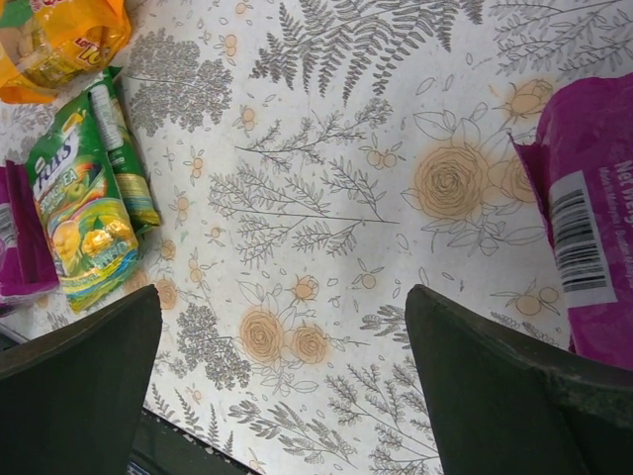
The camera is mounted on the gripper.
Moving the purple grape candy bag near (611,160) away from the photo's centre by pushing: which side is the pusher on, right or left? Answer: Left
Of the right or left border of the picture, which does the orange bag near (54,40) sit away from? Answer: Right
